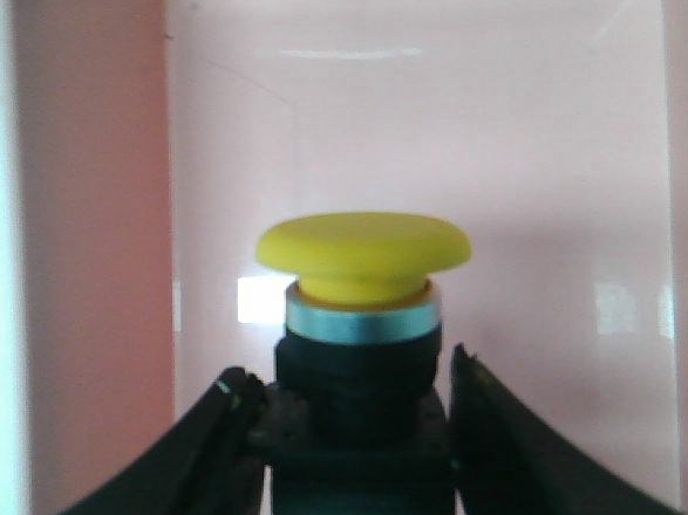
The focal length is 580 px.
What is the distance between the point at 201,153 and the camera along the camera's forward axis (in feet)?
0.87

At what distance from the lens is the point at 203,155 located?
0.27 metres

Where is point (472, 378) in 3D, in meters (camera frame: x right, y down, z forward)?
(0.023, 0.022, 0.105)

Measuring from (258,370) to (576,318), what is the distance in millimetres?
141

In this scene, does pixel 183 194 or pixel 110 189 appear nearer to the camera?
pixel 110 189

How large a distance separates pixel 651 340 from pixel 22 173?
24.5 cm

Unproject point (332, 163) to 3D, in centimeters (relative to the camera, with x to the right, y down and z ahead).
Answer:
(-0.5, -4.3, 26.2)

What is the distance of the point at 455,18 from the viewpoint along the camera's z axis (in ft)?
0.85

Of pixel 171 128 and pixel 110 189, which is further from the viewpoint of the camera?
pixel 171 128

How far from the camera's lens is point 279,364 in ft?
0.34

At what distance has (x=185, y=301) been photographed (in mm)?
264

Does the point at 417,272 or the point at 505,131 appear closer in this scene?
the point at 417,272

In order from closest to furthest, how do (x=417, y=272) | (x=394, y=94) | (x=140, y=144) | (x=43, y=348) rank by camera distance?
(x=417, y=272)
(x=43, y=348)
(x=140, y=144)
(x=394, y=94)

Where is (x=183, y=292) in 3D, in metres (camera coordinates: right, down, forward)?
(-0.073, 0.016, 0.264)

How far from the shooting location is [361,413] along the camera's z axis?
0.10m

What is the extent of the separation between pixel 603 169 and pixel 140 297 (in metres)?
0.20

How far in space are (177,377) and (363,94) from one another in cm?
15.4

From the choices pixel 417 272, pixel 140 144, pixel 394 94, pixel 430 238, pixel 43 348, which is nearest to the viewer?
pixel 417 272

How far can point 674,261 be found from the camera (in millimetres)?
246

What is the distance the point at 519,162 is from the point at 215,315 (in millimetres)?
153

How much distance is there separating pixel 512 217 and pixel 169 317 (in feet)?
0.52

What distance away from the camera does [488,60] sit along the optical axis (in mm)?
257

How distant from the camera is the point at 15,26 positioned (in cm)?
16.9
